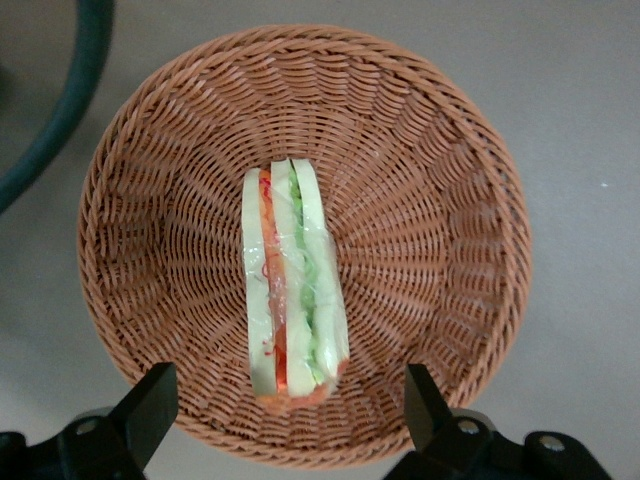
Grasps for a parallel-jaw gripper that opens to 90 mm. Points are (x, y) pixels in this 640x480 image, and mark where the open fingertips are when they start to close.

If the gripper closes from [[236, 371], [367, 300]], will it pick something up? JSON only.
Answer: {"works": true}

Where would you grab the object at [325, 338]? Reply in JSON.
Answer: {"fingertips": [[224, 337], [376, 314]]}

